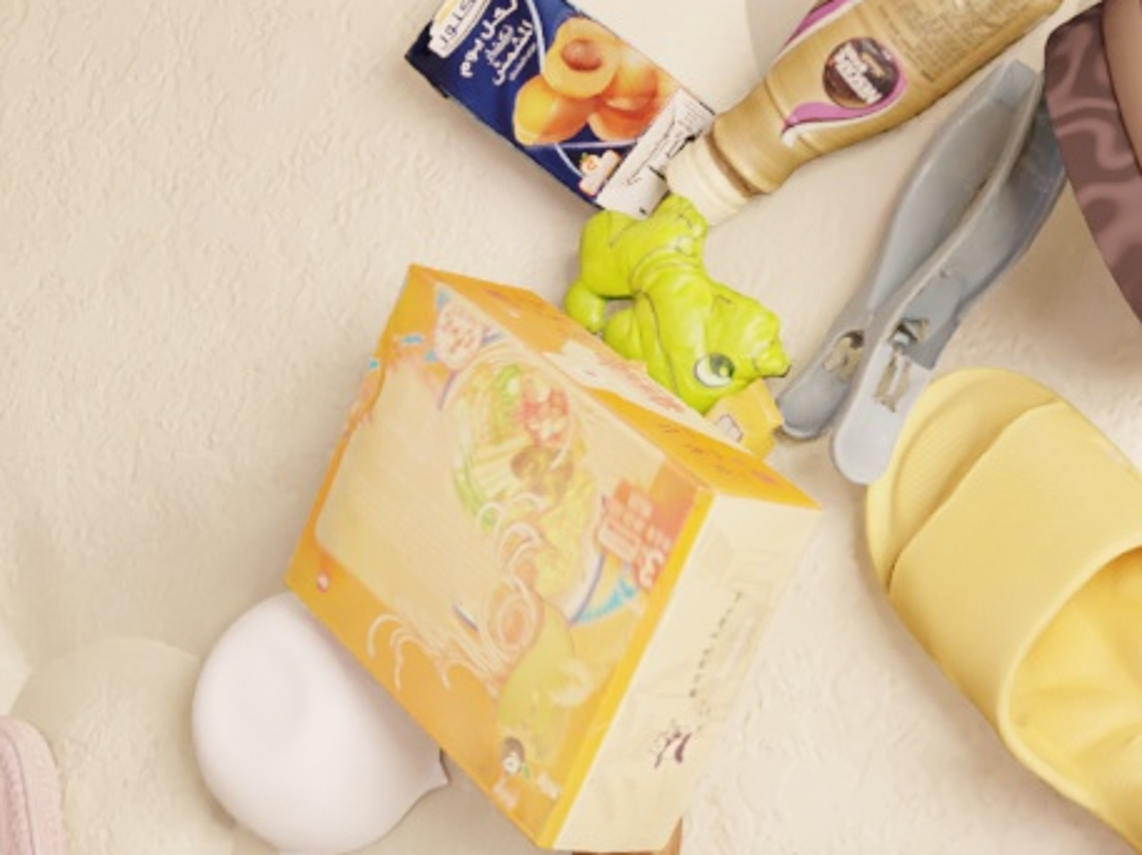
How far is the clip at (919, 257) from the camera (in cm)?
81.9
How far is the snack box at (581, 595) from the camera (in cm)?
85.6
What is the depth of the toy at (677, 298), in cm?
89.4
